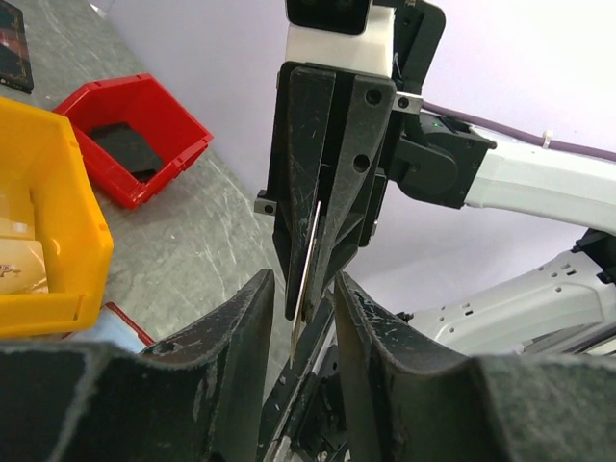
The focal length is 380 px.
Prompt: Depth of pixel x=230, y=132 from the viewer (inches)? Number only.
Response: 28.4

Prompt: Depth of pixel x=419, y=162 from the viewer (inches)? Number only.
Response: 10.6

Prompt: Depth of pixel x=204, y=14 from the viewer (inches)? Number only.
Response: 26.6

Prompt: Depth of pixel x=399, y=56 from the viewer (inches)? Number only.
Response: 10.1

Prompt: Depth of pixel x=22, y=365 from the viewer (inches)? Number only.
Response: 1.3

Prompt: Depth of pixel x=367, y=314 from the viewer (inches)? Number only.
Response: 3.8

